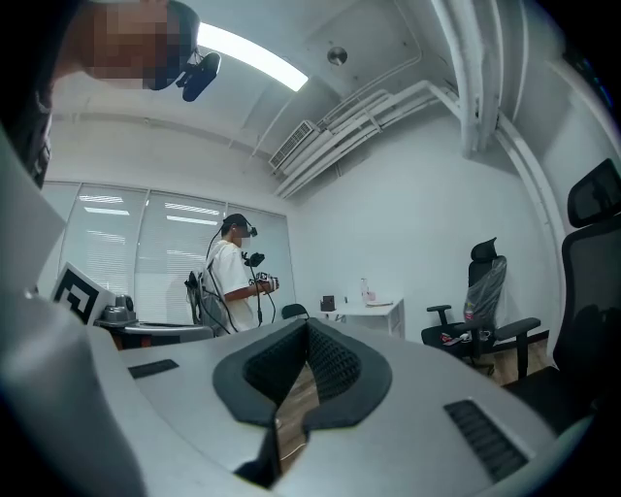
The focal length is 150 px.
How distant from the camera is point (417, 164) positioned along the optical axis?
1346 millimetres

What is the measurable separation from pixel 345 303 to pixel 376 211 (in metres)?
1.26

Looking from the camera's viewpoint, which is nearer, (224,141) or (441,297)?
(441,297)

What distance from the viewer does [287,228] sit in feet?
8.73

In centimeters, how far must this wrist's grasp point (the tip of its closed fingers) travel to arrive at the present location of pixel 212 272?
93.3

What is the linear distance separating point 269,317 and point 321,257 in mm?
1240

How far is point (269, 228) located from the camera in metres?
2.41

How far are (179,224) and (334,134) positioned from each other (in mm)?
2335

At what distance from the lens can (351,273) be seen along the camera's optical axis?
77.16 inches

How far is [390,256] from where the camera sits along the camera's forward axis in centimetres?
158.5

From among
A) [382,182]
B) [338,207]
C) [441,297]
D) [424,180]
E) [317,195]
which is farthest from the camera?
[317,195]

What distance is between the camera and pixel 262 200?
243.0cm

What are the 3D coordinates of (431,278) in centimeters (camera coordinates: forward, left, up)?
(123.4, -127.8, -32.2)

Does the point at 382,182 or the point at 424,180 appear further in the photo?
the point at 382,182

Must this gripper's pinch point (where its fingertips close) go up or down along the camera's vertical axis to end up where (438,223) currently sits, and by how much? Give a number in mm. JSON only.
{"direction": "up", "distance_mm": 294}

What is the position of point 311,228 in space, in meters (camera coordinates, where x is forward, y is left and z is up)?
(2.588, -0.074, 0.329)

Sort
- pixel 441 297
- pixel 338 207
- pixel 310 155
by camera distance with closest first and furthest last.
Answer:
pixel 441 297
pixel 310 155
pixel 338 207

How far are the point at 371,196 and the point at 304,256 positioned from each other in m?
1.51

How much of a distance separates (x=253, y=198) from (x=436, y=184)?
2557mm

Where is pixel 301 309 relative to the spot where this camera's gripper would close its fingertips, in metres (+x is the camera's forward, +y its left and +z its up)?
(2.178, 0.099, -0.964)

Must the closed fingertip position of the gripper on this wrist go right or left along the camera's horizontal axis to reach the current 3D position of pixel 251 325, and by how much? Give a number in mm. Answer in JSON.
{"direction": "left", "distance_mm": 350}

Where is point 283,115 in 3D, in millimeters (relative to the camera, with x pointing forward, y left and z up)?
(1737, 356, 1954)

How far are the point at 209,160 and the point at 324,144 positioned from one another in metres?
1.82

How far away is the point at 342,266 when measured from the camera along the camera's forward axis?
2078mm

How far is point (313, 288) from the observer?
95.93 inches

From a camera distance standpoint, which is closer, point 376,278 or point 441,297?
point 441,297

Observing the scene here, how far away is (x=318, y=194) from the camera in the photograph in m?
2.52
